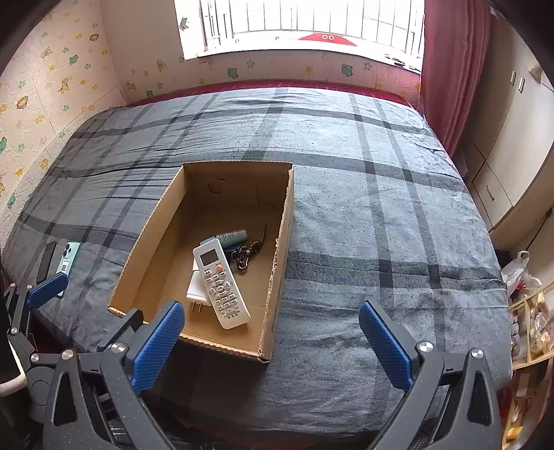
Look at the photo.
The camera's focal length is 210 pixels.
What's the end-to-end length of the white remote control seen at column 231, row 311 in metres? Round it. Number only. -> 0.13
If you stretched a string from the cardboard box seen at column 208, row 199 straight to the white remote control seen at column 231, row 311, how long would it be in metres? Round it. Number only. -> 0.25
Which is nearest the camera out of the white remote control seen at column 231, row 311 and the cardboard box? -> white remote control
